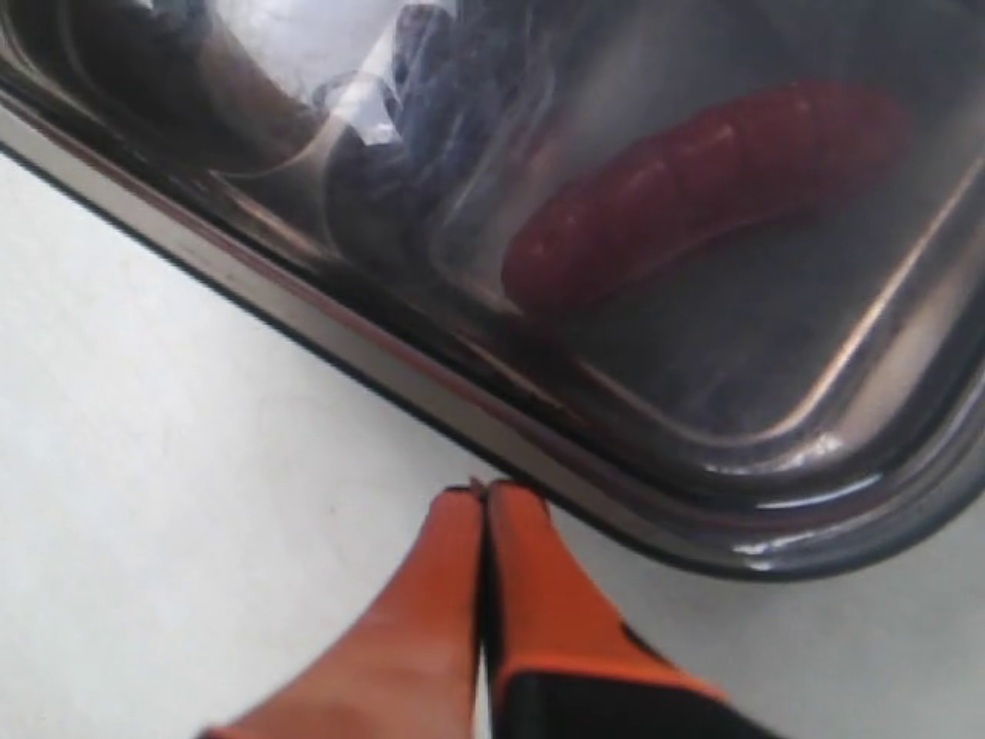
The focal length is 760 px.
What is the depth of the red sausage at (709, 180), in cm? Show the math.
Actual size ≈ 10.1 cm
Endpoints: (503, 267), (895, 103)
Apparent size = √((895 − 503)² + (267 − 103)²) = 425 px
Distance from the camera = focal length × actual size ÷ apparent size = 760 × 10.1 ÷ 425 = 18.1 cm
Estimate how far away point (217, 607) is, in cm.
21.1
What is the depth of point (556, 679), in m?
0.07
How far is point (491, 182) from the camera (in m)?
0.20
